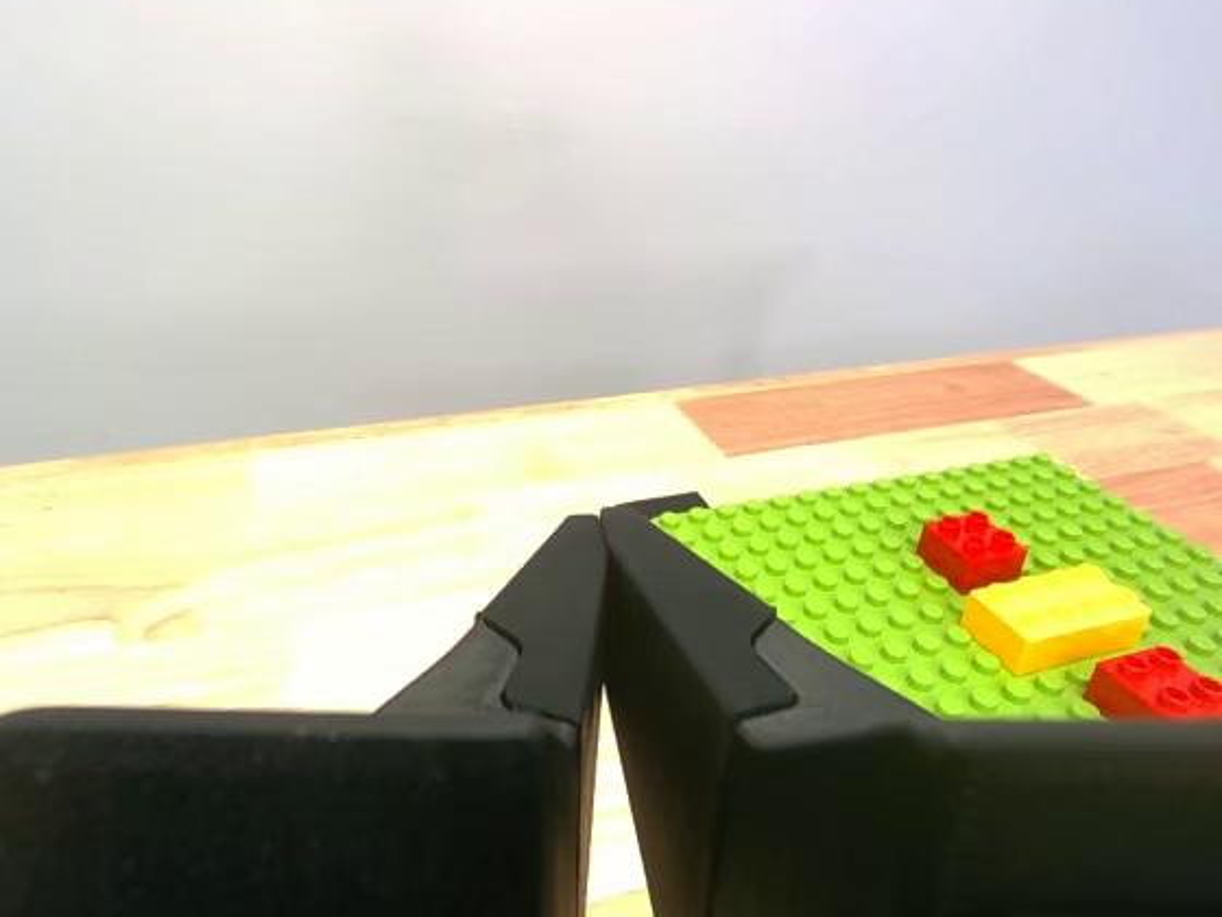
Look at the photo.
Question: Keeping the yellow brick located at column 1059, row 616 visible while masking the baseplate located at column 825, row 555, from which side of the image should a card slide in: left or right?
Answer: left

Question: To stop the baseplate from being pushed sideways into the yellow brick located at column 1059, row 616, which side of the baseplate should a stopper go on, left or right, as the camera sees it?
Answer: right

